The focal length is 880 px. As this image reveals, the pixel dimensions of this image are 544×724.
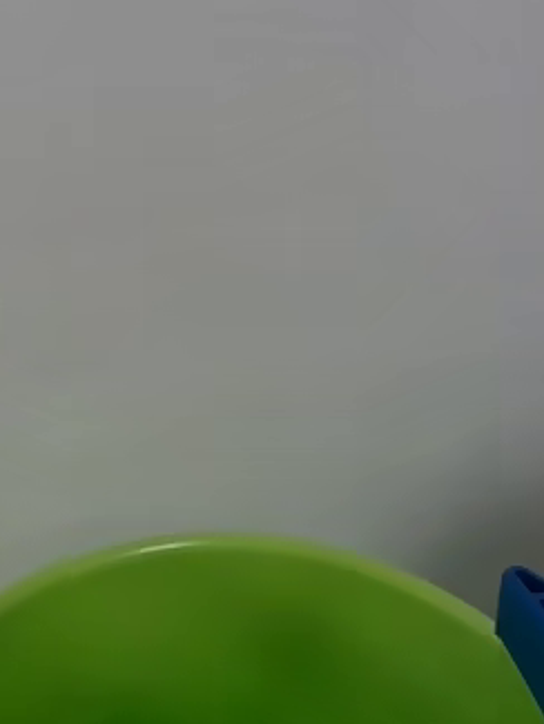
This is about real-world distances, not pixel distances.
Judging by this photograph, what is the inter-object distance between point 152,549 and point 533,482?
22.6 centimetres

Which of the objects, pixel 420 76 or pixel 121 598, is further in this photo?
pixel 420 76

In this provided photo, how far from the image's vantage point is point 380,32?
26.9 cm

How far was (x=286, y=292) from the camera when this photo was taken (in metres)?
0.30

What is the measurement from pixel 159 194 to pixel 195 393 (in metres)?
0.07

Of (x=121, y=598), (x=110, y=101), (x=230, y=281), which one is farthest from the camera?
(x=230, y=281)

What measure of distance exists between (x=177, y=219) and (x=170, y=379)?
0.194 feet

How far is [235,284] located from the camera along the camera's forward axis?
29.3 cm

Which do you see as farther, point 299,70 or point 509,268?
point 509,268

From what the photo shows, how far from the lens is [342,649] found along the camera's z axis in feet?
0.76

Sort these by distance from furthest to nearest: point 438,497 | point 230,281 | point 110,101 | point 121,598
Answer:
point 438,497 > point 230,281 > point 110,101 > point 121,598

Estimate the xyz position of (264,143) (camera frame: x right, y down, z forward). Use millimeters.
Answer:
(-3, -68, 272)

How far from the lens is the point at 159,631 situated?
0.23 metres

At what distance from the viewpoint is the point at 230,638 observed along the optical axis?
0.776 ft

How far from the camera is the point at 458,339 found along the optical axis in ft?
1.10

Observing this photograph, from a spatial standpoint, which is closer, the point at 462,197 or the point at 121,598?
the point at 121,598

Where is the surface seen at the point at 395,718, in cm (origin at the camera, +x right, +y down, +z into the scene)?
(3.2, 9.4, 23.6)

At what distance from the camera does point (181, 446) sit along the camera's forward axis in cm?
32.0

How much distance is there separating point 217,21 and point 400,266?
10.7 cm

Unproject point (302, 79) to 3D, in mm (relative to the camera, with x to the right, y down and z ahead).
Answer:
(9, -86, 267)

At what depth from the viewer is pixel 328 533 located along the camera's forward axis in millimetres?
369

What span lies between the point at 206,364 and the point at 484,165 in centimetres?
11.5

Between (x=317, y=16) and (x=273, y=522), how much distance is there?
0.629ft
